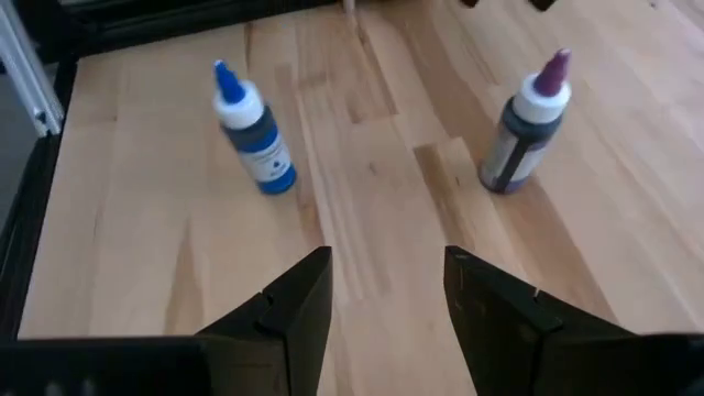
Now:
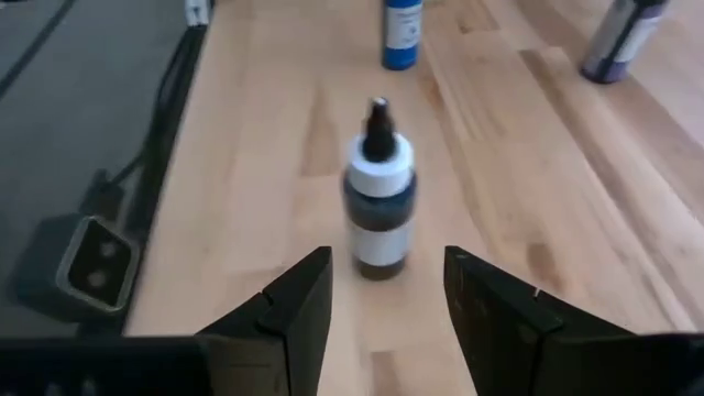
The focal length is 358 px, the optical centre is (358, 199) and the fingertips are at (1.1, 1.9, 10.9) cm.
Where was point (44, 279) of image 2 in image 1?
out of view
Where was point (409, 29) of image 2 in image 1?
[272, 164]
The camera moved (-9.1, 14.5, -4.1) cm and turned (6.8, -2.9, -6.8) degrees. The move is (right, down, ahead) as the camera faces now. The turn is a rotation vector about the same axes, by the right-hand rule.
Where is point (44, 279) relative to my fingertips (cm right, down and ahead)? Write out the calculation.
In image 1: out of view, so can't triangulate
Depth ≈ 16.8 cm
Right of the camera ≈ -15.0 cm
Down from the camera ≈ 3.8 cm
From the fingertips = (right, down, depth) − fingertips = (-15.0, 3.8, 16.8) − (1.1, 1.9, 10.9) = (-16.1, 1.9, 5.9) cm
Would closing now pinch that exact spot? no
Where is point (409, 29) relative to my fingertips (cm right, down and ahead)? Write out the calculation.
In image 1: (272, 164)
Lens distortion: small
With the camera's turn undone = (272, 164) rotated by (-6.8, 2.9, 6.8) degrees = (294, 198)
Parallax in y = 198 − 29 = 169 px
Pixels from centre = 198 − 199 = -1 px
Depth = (focal length × move down − pixels from centre × move ahead) / parallax = (358 × 14.5 − (-1) × (-4.1)) / 169 = (5191 − 4.1) / 169 = 5186.9 / 169 = 30.7 cm
Right of the camera = (x − centre x) × depth / focal length = (409 − 358) × 30.7 / 358 = 4.4 cm
Down from the camera = (y − centre y) × depth / focal length = (29 − 199) × 30.7 / 358 = -14.6 cm
From the fingertips = (right, down, depth) − fingertips = (4.4, -14.6, 30.7) − (1.1, 1.9, 10.9) = (3.3, -16.5, 19.8) cm
Would closing now pinch that exact spot? no
